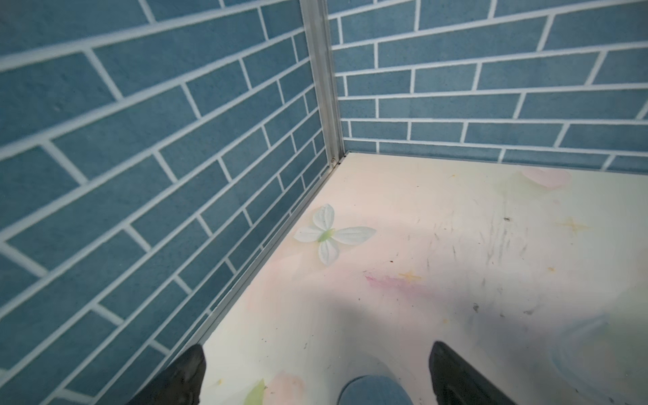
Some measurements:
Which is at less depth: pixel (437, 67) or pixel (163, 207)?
pixel (163, 207)
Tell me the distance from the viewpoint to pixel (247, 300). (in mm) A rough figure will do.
287
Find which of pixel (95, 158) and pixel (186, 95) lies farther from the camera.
pixel (186, 95)
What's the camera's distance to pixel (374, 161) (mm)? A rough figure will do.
448
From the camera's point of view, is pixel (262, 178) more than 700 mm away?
no
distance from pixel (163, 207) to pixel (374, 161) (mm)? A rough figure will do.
359
